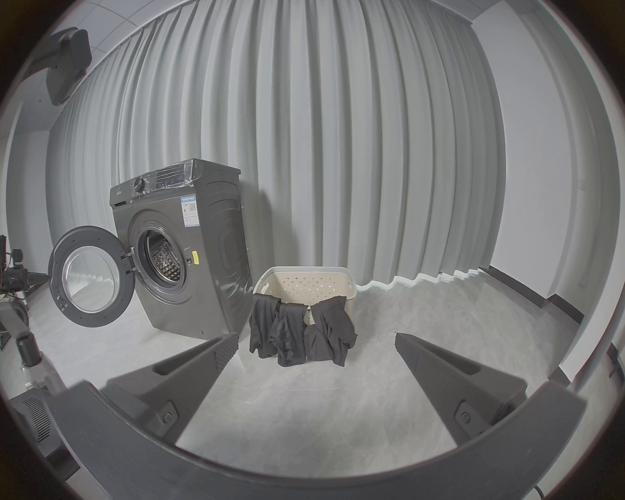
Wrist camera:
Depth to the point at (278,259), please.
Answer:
44.9 inches
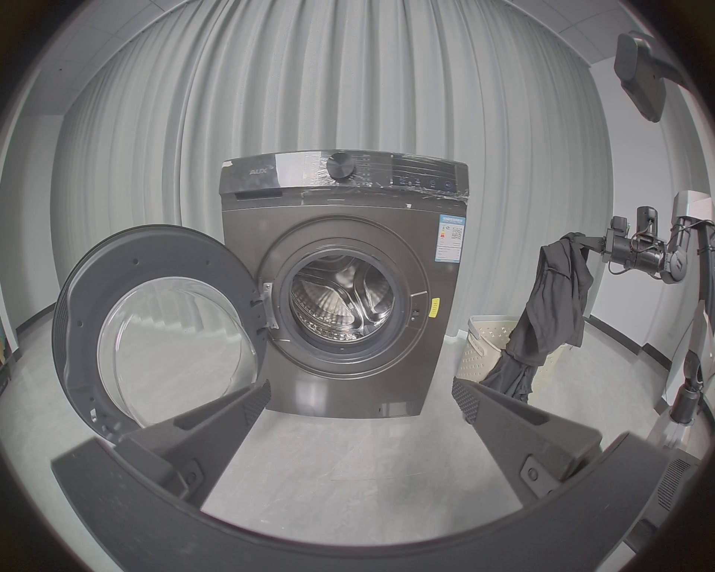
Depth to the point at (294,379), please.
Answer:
22.1 inches
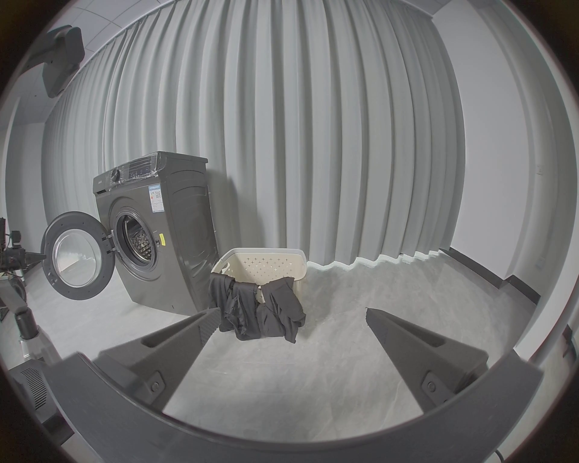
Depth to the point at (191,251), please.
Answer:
27.4 inches
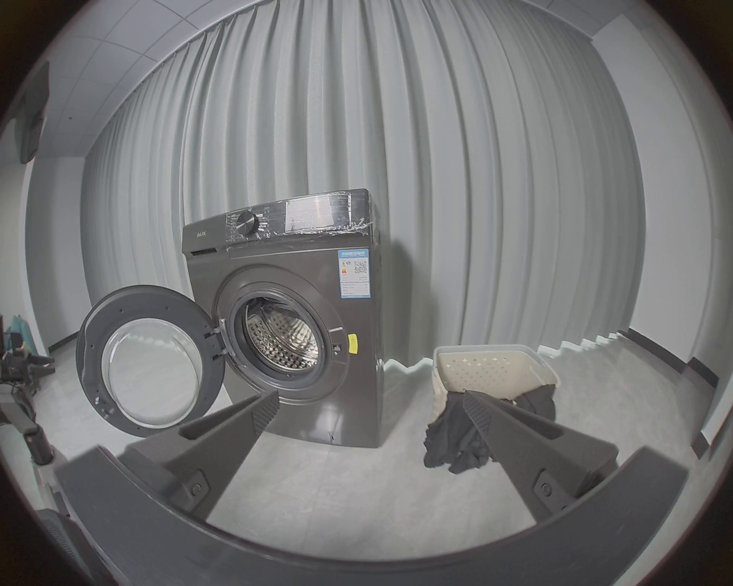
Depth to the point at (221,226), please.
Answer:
17.5 inches
